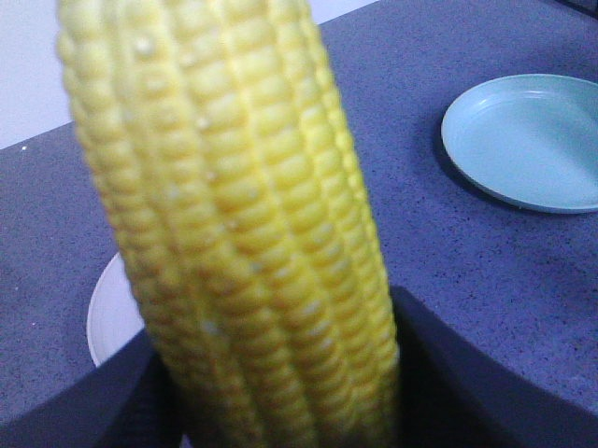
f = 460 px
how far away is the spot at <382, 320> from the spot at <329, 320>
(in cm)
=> 1.4 cm
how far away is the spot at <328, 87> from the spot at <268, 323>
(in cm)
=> 4.1 cm
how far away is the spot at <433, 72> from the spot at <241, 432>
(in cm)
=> 58.9 cm
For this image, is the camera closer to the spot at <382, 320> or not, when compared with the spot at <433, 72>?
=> yes
